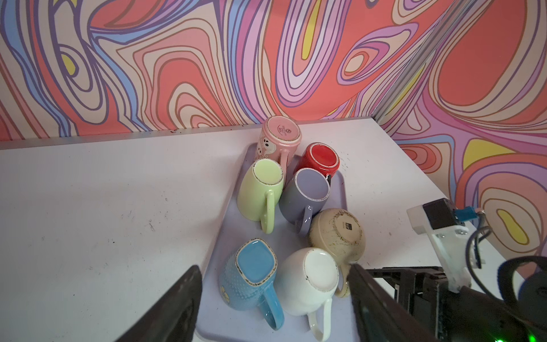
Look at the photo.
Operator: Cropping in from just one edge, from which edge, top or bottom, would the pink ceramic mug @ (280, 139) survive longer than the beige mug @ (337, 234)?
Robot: bottom
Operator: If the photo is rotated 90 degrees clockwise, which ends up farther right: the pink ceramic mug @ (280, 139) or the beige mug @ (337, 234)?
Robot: the pink ceramic mug
